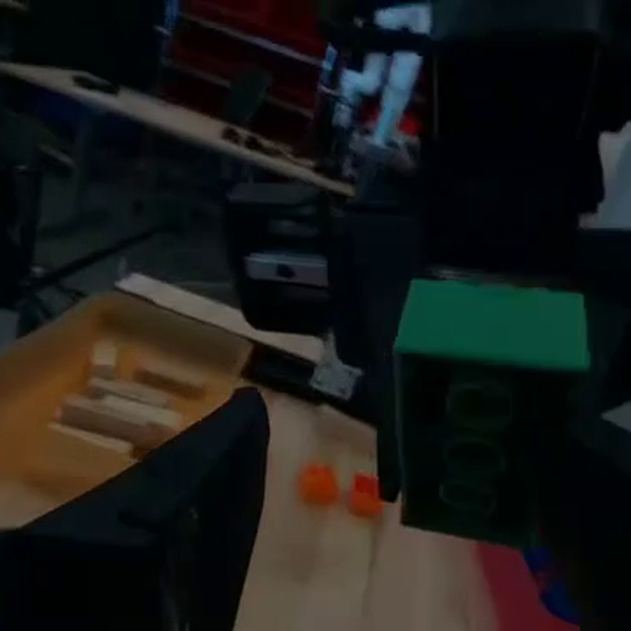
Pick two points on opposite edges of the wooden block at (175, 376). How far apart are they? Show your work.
Actual size ~ 7.2 cm
Opposite edges: (141, 368), (206, 385)
Size in the image = sqrt((206 - 141)**2 + (385 - 368)**2) = 67 px
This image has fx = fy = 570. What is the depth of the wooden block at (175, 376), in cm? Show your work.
Depth = focal length * actual size / size in the image = 570 * 7.2 / 67 = 61.3 cm
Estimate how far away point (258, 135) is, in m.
2.718
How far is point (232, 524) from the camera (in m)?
0.082
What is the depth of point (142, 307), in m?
0.664
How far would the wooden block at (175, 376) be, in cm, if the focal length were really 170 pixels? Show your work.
Depth = focal length * actual size / size in the image = 170 * 7.2 / 67 = 18.3 cm
